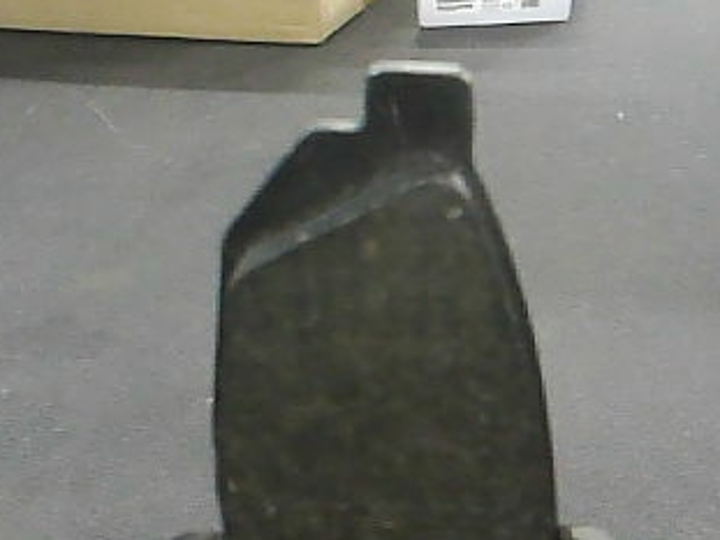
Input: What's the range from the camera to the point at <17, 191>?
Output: 871 mm
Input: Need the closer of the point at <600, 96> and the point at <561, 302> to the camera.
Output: the point at <561, 302>
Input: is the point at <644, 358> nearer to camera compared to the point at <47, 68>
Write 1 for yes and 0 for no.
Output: 1
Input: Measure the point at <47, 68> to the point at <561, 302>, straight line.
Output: 653 mm
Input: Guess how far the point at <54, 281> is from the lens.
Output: 737 mm
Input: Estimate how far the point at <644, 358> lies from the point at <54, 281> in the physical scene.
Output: 374 mm
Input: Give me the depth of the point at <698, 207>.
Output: 736 mm
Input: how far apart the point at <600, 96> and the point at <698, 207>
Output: 205 mm
